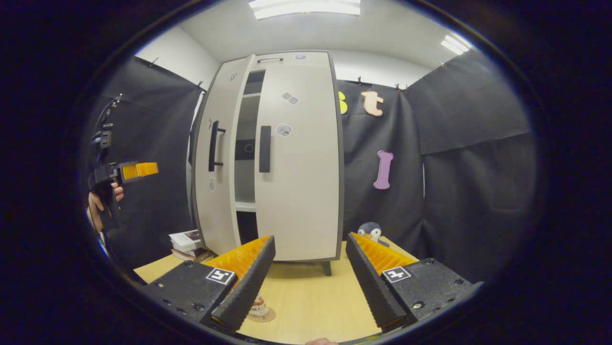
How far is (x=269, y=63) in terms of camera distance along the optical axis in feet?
1.518

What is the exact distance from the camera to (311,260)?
1.470ft

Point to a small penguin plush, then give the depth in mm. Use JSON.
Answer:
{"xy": [370, 231], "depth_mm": 612}

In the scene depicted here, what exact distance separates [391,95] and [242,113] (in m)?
1.217

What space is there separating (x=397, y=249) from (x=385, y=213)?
37.3 centimetres

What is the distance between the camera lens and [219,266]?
8.1 centimetres

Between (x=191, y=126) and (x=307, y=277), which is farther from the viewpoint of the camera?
(x=191, y=126)

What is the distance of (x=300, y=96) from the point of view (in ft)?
1.519

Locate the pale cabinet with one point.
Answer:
(291, 57)

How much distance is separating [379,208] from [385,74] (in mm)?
1440

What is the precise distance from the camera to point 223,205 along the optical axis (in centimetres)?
35.8

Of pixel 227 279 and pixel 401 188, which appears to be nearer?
pixel 227 279

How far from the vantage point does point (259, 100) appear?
0.501 meters

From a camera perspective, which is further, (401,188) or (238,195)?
(401,188)

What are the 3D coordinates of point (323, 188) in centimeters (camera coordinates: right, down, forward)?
(5.1, 4.2, 45.6)

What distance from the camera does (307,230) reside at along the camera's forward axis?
44.7 cm

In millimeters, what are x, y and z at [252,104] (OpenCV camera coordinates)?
(-213, -324, 521)

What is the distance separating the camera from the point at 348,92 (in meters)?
1.059

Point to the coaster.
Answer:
(266,318)

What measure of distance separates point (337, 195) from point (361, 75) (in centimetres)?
134.3
